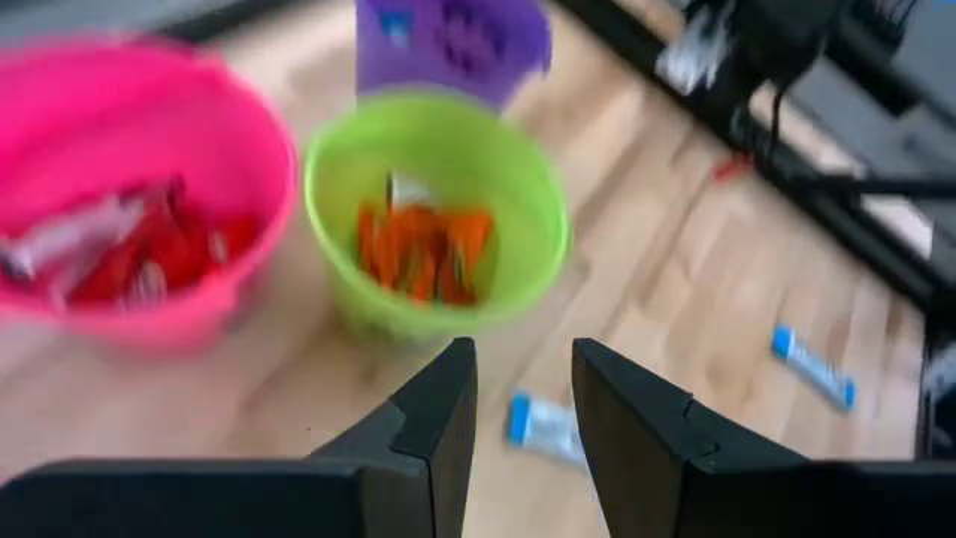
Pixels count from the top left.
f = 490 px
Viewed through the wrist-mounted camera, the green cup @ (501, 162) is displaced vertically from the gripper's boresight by 1.6 cm up.
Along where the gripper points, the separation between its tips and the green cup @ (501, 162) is 22.7 cm.
